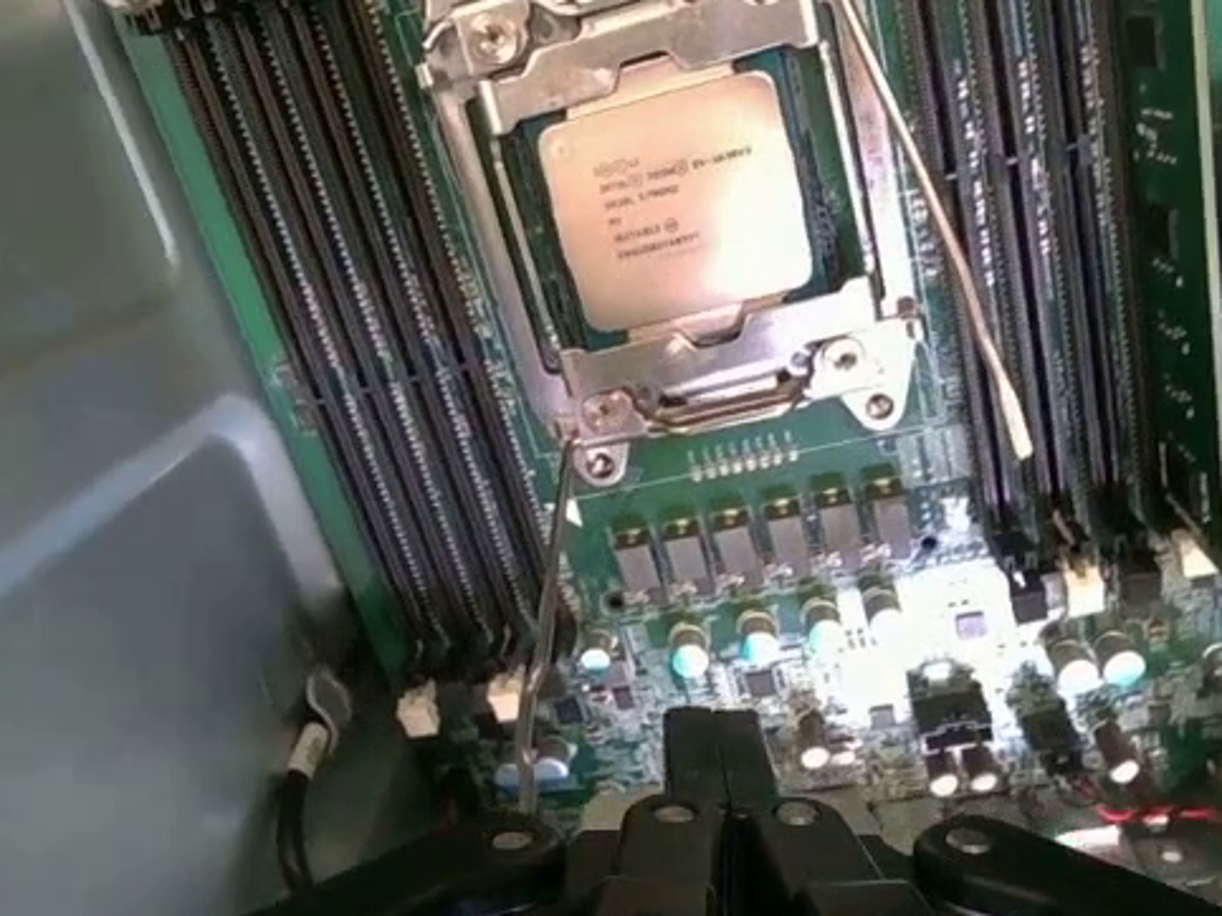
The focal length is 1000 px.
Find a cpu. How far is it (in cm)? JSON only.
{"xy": [671, 191], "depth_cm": 17.4}
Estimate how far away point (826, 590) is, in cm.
20.9
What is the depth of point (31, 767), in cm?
13.1
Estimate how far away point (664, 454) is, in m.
0.201
